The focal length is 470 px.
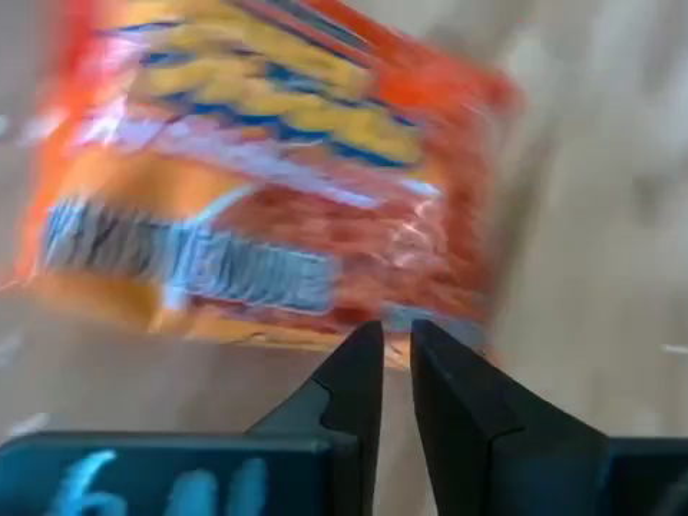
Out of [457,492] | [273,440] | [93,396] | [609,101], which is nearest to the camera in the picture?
[273,440]

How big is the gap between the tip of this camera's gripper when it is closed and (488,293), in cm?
7.1

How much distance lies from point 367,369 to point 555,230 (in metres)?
0.149

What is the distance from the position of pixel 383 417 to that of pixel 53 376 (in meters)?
0.088

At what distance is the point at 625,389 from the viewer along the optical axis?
178 mm

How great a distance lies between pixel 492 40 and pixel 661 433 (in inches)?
7.46

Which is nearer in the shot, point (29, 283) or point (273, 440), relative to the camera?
point (273, 440)

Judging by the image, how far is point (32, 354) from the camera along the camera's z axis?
0.113 meters

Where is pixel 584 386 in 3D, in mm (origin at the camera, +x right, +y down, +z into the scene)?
(91, 48, 171)

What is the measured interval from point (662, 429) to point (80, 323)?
208 millimetres

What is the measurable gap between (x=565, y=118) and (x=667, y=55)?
5.19 inches

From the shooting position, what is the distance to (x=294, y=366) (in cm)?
13.6

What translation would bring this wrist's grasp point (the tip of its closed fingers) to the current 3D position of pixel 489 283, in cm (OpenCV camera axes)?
(4.0, -1.1, 6.2)

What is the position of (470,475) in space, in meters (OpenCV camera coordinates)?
(0.019, 0.032, 0.067)

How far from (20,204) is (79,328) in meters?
0.037

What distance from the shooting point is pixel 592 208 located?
0.209m

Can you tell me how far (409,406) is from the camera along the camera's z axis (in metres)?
0.143

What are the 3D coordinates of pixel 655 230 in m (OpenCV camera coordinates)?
(0.153, -0.014, 0.221)

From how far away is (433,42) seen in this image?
208 millimetres

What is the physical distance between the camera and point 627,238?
21.0 centimetres

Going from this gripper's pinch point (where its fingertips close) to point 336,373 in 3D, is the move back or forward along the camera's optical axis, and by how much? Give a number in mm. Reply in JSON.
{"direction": "back", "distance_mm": 33}

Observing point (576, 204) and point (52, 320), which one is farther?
point (576, 204)

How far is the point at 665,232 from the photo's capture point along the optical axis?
22.3 centimetres

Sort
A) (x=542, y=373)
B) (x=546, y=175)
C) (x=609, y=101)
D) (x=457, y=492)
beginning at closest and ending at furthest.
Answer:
(x=457, y=492)
(x=542, y=373)
(x=546, y=175)
(x=609, y=101)

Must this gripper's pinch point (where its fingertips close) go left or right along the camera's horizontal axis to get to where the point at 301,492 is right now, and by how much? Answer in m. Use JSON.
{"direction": "left", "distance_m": 0.017}

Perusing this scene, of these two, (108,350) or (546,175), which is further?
(546,175)

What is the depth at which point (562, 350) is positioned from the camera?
0.173 m
